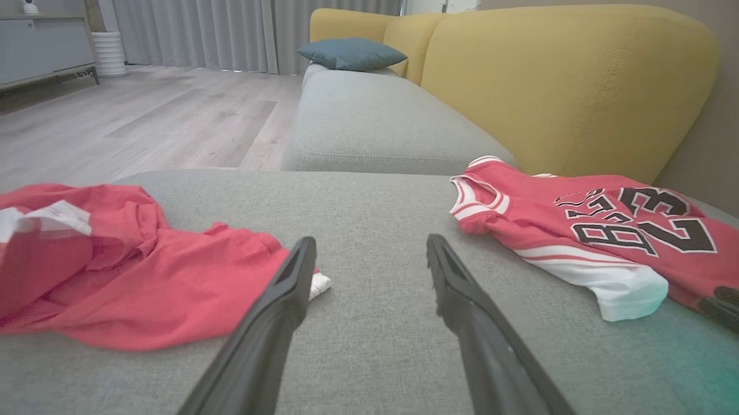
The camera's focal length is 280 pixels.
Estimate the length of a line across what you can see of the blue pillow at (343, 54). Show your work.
Real span: about 61.5 cm
Edges: (300, 54), (403, 54)
Span in the image = 403 - 300 = 103 px
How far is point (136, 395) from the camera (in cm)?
15.7
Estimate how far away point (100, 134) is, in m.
1.371
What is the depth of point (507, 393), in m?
0.055
